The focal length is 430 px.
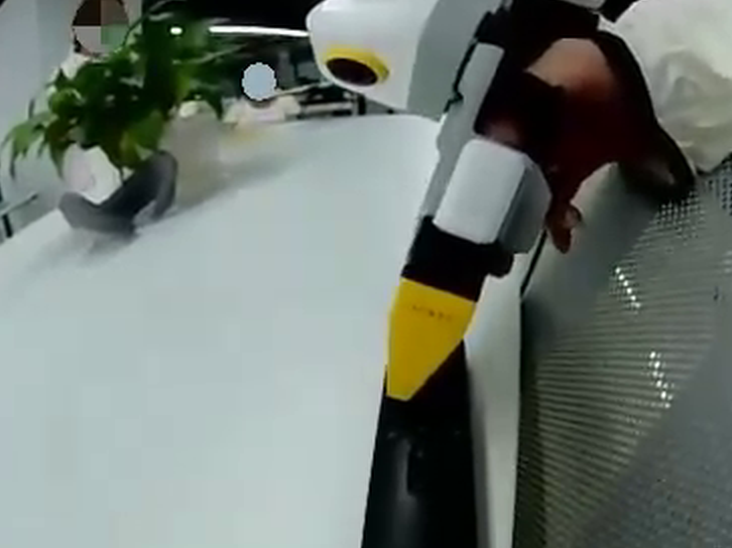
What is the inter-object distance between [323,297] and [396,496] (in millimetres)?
168

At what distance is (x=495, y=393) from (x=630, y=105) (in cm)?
14.2

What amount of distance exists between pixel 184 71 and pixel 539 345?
58.9cm

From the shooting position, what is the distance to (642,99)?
0.14 meters

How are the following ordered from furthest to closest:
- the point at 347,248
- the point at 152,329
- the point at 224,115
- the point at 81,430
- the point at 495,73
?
1. the point at 224,115
2. the point at 347,248
3. the point at 152,329
4. the point at 81,430
5. the point at 495,73

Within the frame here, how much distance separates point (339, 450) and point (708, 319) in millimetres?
159

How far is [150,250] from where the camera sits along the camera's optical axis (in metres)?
0.41

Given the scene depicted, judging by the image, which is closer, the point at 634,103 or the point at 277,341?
the point at 634,103

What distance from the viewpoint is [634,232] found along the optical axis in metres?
0.18

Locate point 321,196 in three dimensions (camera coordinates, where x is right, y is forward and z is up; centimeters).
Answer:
(-5.2, 49.4, 9.2)

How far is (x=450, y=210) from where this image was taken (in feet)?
0.41

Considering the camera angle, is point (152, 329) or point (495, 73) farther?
point (152, 329)

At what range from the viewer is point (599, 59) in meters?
0.13

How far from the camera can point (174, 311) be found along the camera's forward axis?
288mm

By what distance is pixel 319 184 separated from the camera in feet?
1.81

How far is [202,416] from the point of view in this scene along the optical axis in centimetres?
18.8

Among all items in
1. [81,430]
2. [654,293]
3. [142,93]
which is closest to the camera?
[654,293]

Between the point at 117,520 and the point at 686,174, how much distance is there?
0.29 meters

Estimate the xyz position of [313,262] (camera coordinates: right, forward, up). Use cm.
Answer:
(-4.0, 32.7, 0.9)

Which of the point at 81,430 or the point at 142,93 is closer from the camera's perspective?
the point at 81,430

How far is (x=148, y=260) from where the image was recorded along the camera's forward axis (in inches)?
15.30

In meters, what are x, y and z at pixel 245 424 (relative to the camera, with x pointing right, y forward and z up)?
(-0.057, 0.181, -0.066)

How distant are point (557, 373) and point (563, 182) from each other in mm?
93
